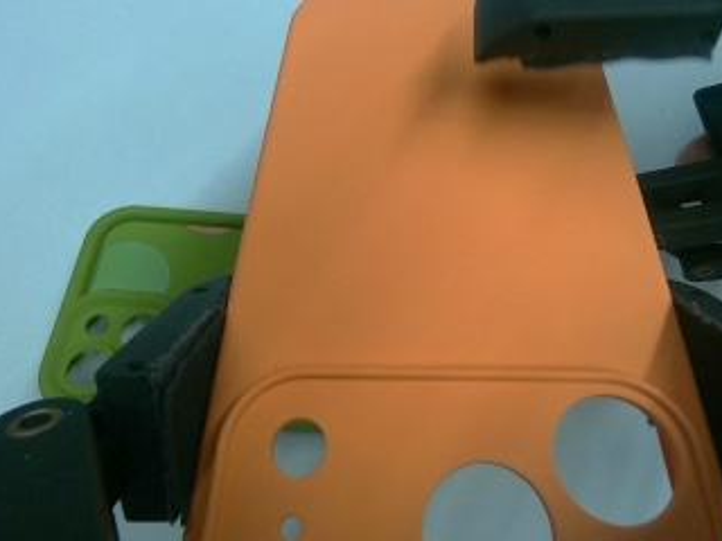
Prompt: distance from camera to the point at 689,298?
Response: In camera coordinates, the point at 689,298 has a depth of 0.074 m.

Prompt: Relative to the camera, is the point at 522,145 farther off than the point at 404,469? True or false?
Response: True.

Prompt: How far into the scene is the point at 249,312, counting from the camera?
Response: Relative to the camera, the point at 249,312 sits at a depth of 0.078 m.

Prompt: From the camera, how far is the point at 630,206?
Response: The point at 630,206 sits 0.082 m from the camera.

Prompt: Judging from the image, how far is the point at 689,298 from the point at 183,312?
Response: Measured point to point, the point at 689,298 and the point at 183,312 are 0.079 m apart.

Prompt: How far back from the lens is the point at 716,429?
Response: The depth of the point at 716,429 is 0.065 m.

